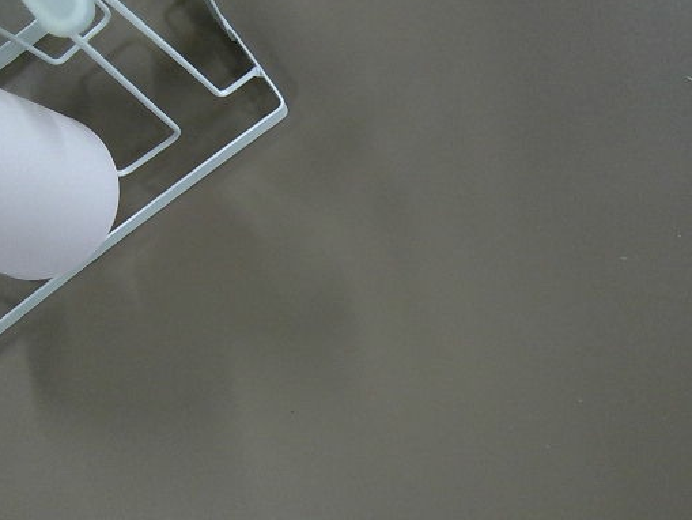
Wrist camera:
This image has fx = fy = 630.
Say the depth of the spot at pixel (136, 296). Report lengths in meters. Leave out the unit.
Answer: 0.362
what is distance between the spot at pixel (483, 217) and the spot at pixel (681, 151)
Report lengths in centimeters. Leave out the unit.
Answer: 11.4
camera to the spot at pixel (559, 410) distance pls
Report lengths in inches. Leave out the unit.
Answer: 13.3
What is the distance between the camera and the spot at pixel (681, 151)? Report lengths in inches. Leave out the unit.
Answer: 13.7
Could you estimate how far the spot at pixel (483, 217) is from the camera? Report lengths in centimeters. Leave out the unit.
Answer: 35.3
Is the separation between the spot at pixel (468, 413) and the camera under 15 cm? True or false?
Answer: false
